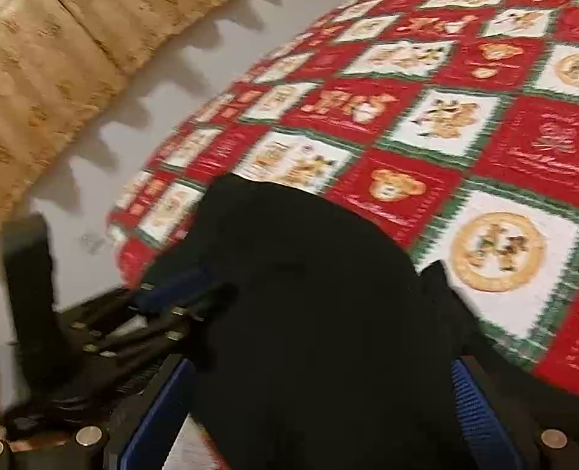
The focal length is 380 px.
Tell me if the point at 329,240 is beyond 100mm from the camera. Yes.
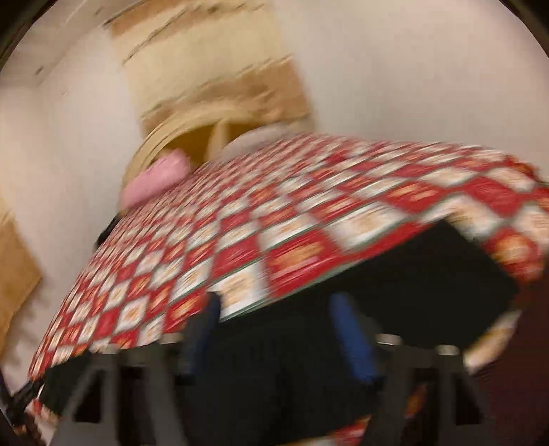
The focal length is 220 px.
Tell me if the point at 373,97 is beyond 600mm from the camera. Yes.
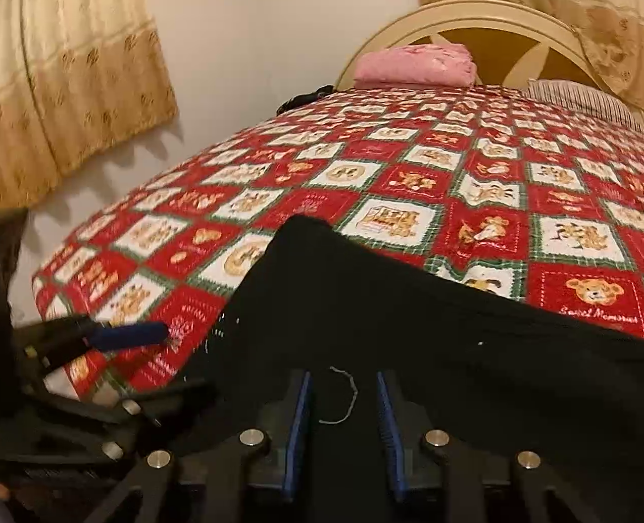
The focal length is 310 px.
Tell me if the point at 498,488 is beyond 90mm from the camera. No.
